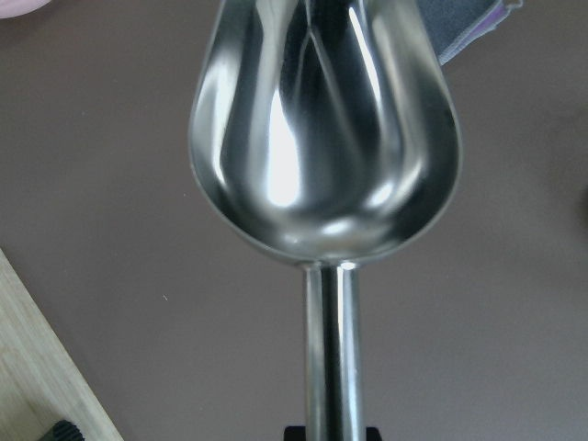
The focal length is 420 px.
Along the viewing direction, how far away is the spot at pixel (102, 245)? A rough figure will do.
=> 15 inches
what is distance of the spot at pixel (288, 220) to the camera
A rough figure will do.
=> 5 inches
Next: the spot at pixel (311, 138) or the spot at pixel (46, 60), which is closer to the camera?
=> the spot at pixel (311, 138)
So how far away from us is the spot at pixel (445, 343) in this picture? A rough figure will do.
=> 14 inches
